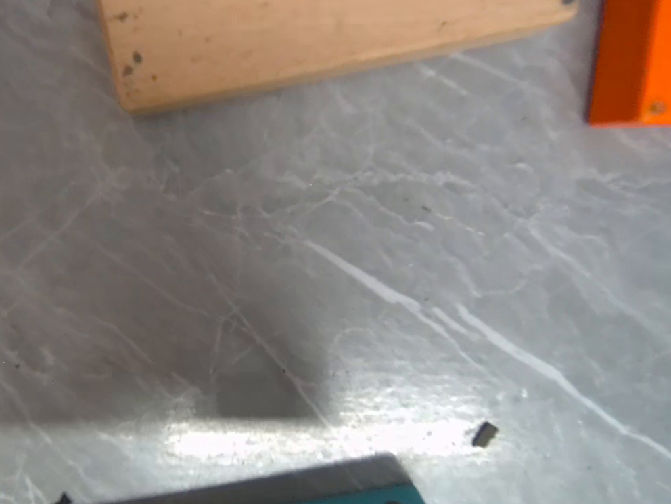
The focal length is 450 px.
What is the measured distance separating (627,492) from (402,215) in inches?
3.82

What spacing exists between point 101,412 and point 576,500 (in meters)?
0.13

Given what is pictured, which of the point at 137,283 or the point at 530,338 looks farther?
the point at 530,338

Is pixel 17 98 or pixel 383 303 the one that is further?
pixel 383 303

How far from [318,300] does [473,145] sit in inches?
1.91

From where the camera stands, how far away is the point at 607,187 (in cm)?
12.5

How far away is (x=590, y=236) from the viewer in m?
0.13

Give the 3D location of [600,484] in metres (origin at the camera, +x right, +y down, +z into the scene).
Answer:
(0.069, 0.059, 0.141)

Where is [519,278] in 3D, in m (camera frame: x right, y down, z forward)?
(0.043, 0.006, 0.124)

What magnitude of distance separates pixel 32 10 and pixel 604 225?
0.455 ft

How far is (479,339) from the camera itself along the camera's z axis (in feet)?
0.41

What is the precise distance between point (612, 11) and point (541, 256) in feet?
0.17

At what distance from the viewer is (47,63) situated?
3.52 inches

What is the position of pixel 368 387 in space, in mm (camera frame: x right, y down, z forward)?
(7, 33, 121)

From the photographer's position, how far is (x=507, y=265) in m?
0.12

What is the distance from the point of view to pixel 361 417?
0.12 metres

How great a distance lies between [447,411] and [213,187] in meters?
0.08

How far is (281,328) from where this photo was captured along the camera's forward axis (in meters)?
0.11

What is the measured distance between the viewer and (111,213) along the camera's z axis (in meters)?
0.10

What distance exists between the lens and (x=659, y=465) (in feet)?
0.47
